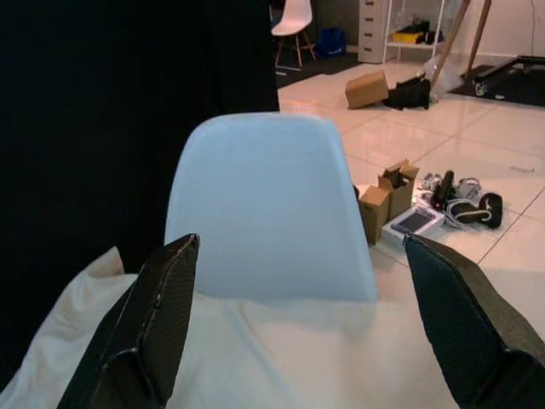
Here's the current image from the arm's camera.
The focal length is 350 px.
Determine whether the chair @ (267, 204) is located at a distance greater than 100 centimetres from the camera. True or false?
false
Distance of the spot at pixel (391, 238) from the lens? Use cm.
128.8 centimetres
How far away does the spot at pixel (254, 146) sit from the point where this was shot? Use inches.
18.9 inches
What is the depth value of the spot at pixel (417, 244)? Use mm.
105 millimetres
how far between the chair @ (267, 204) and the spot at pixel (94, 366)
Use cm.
41.8 centimetres
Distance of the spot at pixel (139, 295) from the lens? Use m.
0.079 metres
